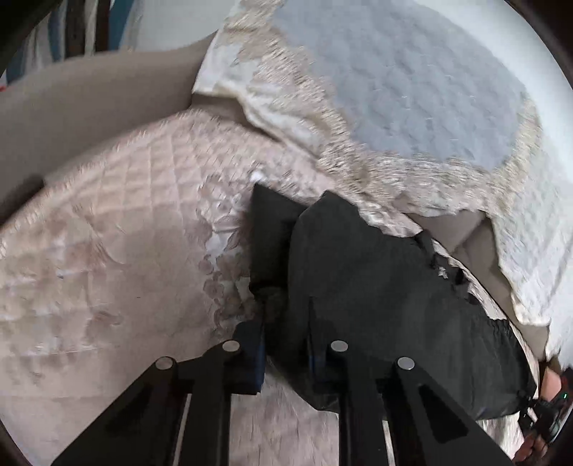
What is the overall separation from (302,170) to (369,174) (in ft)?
0.381

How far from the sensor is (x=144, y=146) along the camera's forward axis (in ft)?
0.748

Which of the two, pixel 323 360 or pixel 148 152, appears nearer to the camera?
pixel 323 360

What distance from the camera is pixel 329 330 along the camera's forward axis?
8.9 centimetres

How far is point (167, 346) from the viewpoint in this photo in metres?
0.121

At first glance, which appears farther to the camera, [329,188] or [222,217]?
[329,188]

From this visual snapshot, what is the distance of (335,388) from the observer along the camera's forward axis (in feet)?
0.213

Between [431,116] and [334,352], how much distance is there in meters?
0.413

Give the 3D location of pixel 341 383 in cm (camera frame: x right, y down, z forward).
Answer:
(2.0, 4.8, 6.4)

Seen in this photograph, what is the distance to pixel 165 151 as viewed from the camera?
23.8 cm

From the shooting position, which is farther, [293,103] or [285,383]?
[293,103]

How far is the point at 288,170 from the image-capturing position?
31.8cm

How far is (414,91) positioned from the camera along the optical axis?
26.6 centimetres

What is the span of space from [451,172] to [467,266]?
289 millimetres

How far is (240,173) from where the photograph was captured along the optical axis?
0.267 m

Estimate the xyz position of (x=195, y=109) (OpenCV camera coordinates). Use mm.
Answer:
(-172, -263, 347)

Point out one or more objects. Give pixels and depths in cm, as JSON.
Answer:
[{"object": "quilted beige bedspread", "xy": [118, 233], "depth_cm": 15.1}, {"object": "white textured pillow", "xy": [412, 100], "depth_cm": 27.5}, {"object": "black garment", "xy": [362, 272], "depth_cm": 19.9}]

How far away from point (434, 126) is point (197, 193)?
39.6 cm
